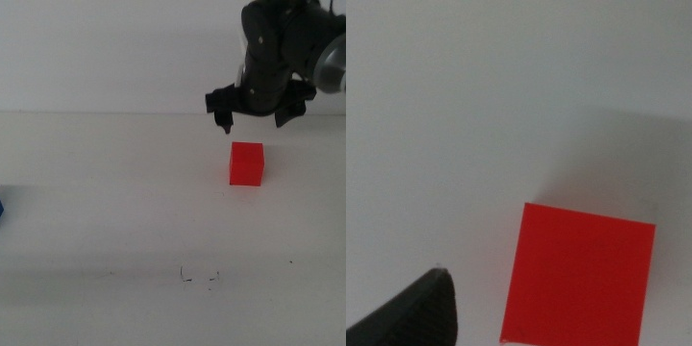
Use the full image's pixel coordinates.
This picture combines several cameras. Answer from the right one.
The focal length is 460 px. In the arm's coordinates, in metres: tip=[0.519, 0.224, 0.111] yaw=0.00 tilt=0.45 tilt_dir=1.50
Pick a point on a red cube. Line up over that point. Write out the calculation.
Red cube: pixel (578, 280)
Where the gripper would land: (582, 282)
Gap right in the image ≈ -0.001 m
Gap up in the image ≈ 0.001 m
Image right, in the arm's axes = (cos(yaw), sin(yaw)) = (cos(0.00), sin(0.00)) = (1.000, 0.000)
Image up, in the arm's axes = (-sin(yaw), cos(yaw)) = (0.000, 1.000)
Move = gap right · image right + gap up · image up = -0.001 · (1.000, 0.000) + 0.001 · (0.000, 1.000) = (-0.001, 0.001) m
Goal = tip + move = (0.519, 0.224) + (-0.001, 0.001) = (0.518, 0.225) m
Distance to move = √((-0.001)² + 0.001²) = 0.001 m
Lined up already (within 0.02 m)? 0.001 < 0.02, so yes
